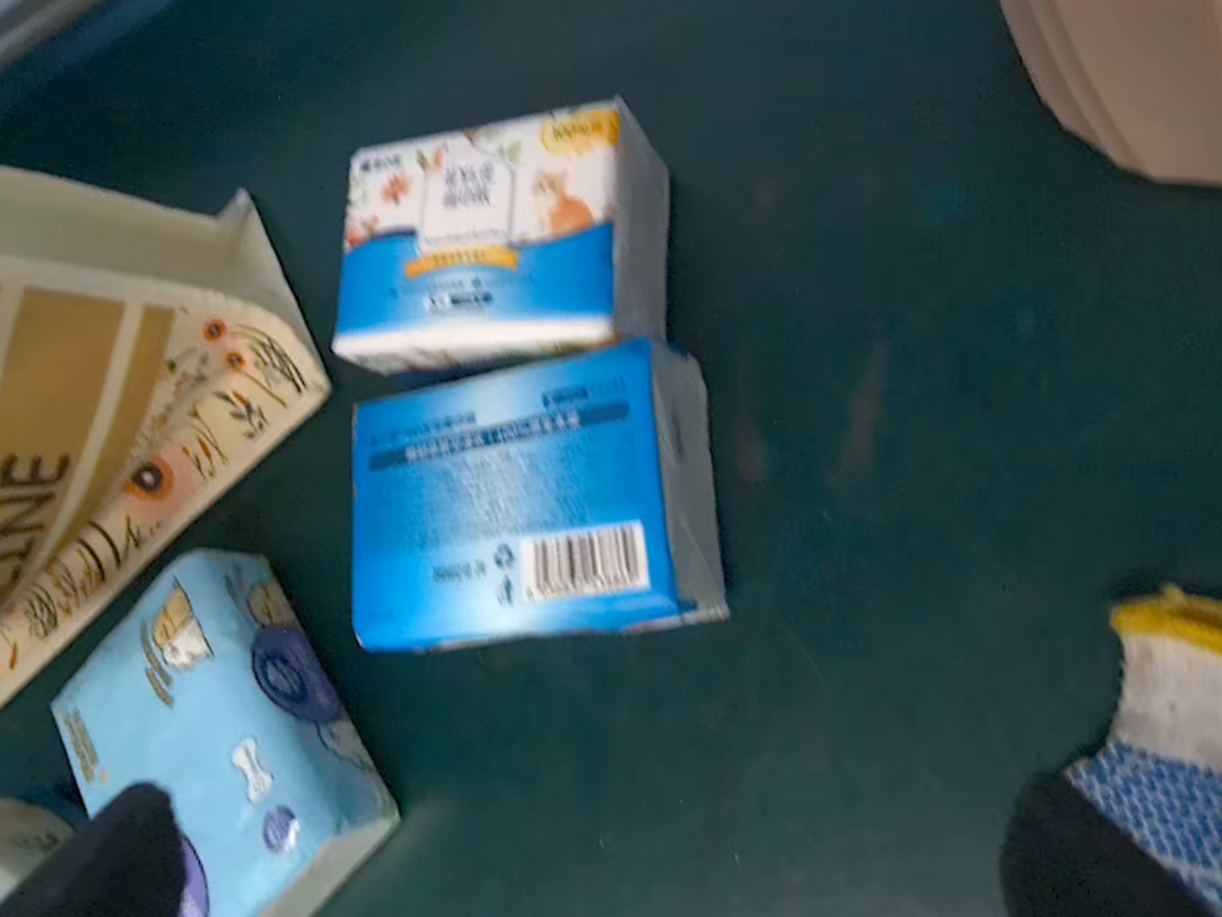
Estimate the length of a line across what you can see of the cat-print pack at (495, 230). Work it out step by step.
Real size ≈ 9.7 cm
Edges: (480, 128), (514, 357)
Size in pixels = sqrt((514 - 480)^2 + (357 - 128)^2) = 232 px
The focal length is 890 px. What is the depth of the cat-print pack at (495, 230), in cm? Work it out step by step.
Depth = focal length * real size / size in pixels = 890 * 9.7 / 232 = 37.2 cm
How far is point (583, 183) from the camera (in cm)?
35.3
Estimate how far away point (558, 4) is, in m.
0.457
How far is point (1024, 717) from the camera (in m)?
0.301
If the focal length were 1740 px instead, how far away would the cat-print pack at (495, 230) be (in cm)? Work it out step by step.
Depth = focal length * real size / size in pixels = 1740 * 9.7 / 232 = 72.8 cm
